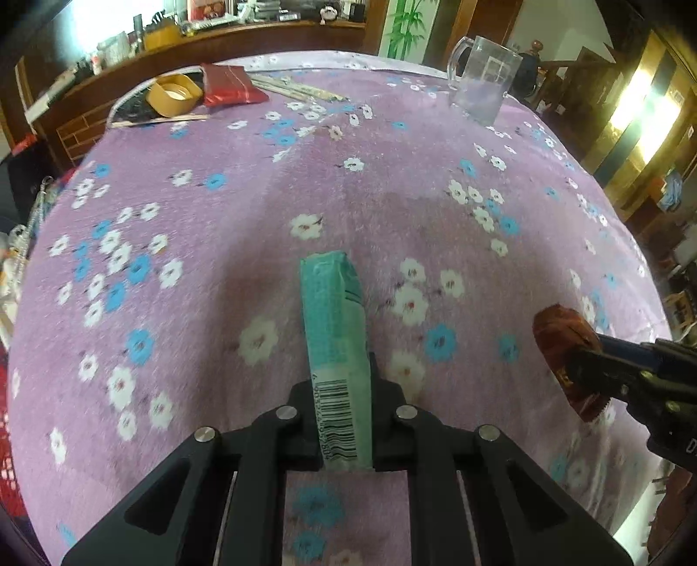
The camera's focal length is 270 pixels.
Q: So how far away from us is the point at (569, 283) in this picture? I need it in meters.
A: about 0.193 meters
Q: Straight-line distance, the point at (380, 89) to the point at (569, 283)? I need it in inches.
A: about 15.2 inches
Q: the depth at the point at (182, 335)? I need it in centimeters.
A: about 13.3 centimeters
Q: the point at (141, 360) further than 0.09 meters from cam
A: yes
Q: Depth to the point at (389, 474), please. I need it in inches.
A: about 4.4 inches
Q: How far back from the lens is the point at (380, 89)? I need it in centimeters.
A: about 33.9 centimeters
